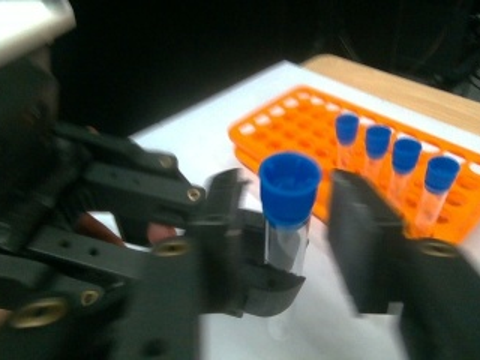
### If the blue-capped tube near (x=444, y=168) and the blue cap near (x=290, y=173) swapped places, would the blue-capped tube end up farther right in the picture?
No.

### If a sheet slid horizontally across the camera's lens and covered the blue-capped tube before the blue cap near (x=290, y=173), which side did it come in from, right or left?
Right.

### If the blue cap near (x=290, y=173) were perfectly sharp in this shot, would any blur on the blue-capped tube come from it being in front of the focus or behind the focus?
Behind the focus.

